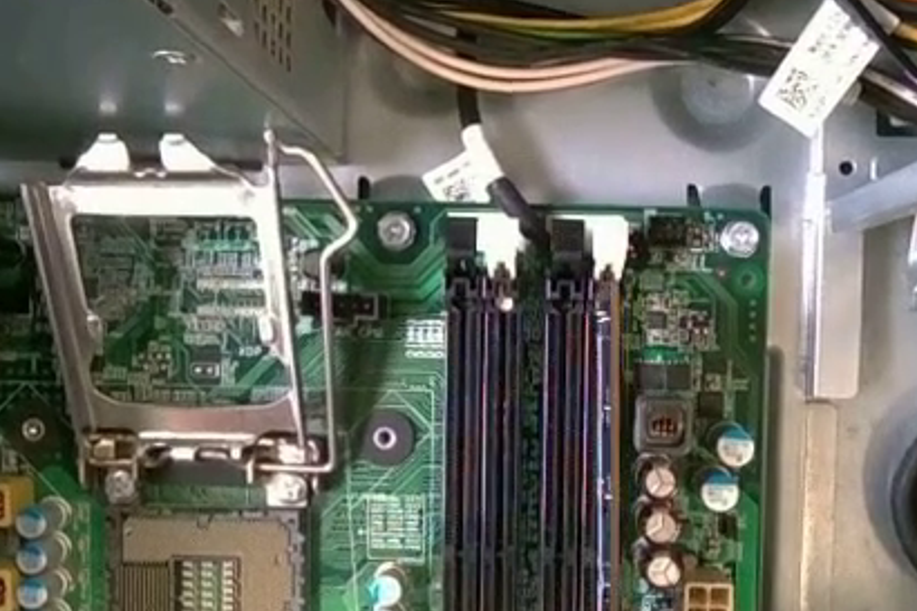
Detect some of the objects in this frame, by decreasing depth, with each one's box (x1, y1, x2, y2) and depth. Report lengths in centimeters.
1. silver metal bracket: [798, 123, 866, 401], 19.2 cm
2. silver metal bracket: [22, 134, 358, 508], 18.1 cm

